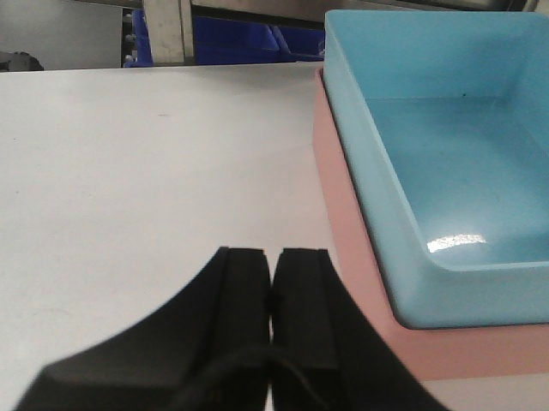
[request] Camera distance of the surface at x=466, y=256? A rough figure will do.
[reply] ~0.36 meters
[request] Of the surface at x=524, y=66 and the surface at x=515, y=340, which sits deeper in the scene?
[reply] the surface at x=524, y=66
[request] nearer the camera? the surface at x=220, y=282 or the surface at x=29, y=229
[reply] the surface at x=220, y=282
[request] how much behind the surface at x=383, y=268 is the surface at x=346, y=15
A rough figure will do.
[reply] ~0.16 meters
[request] How far off is the surface at x=346, y=15 from the surface at x=383, y=268? A rough figure will do.
[reply] ~0.27 meters
